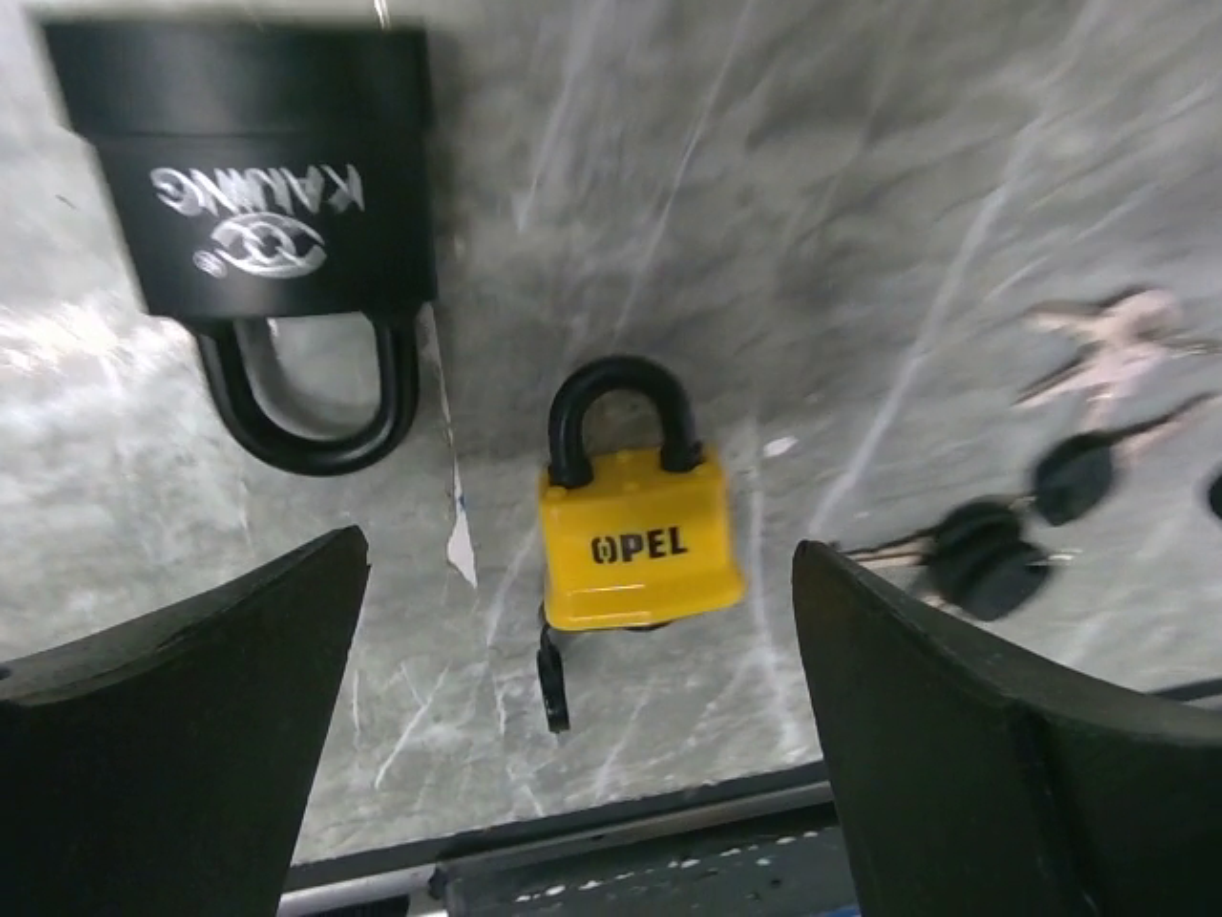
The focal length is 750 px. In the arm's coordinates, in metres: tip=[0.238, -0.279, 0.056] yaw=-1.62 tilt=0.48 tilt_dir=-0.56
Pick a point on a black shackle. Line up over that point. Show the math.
Black shackle: at (613, 373)
Going straight down, the gripper lands at: (556, 493)
Error right in the image: about 0.014 m
Error up in the image: about 0.026 m
Image right, in the arm's axes = (cos(yaw), sin(yaw)) = (cos(-1.62), sin(-1.62)) = (-0.049, -0.999)
Image up, in the arm's axes = (-sin(yaw), cos(yaw)) = (0.999, -0.049)
Move = error right * image right + error up * image up = 0.014 * (-0.049, -0.999) + 0.026 * (0.999, -0.049) = (0.025, -0.015) m
New position = tip + move = (0.238, -0.279) + (0.025, -0.015) = (0.263, -0.294) m
Length of the move = sqrt(0.025^2 + (-0.015)^2) = 0.029 m
Lined up to begin with (within 0.02 m)? 0.029 >= 0.02, so no
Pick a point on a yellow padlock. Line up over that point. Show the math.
Yellow padlock: at (638, 539)
Going straight down, the gripper lands at: (556, 493)
Error right in the image: about 0.017 m
Error up in the image: about -0.010 m
Image right, in the arm's axes = (cos(yaw), sin(yaw)) = (cos(-1.62), sin(-1.62)) = (-0.049, -0.999)
Image up, in the arm's axes = (-sin(yaw), cos(yaw)) = (0.999, -0.049)
Move = error right * image right + error up * image up = 0.017 * (-0.049, -0.999) + (-0.010) * (0.999, -0.049) = (-0.011, -0.016) m
New position = tip + move = (0.238, -0.279) + (-0.011, -0.016) = (0.227, -0.295) m
Length of the move = sqrt((-0.011)^2 + (-0.016)^2) = 0.019 m
Lined up to begin with (within 0.02 m)? 0.019 < 0.02, so yes
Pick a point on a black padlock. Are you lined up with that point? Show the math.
Black padlock: at (260, 148)
Going straight down, the gripper lands at: (556, 493)
Error right in the image: about -0.049 m
Error up in the image: about 0.074 m
Image right, in the arm's axes = (cos(yaw), sin(yaw)) = (cos(-1.62), sin(-1.62)) = (-0.049, -0.999)
Image up, in the arm's axes = (-sin(yaw), cos(yaw)) = (0.999, -0.049)
Move = error right * image right + error up * image up = -0.049 * (-0.049, -0.999) + 0.074 * (0.999, -0.049) = (0.076, 0.045) m
New position = tip + move = (0.238, -0.279) + (0.076, 0.045) = (0.314, -0.234) m
Length of the move = sqrt(0.076^2 + 0.045^2) = 0.088 m
Lined up (within 0.02 m)? 0.088 >= 0.02, so no
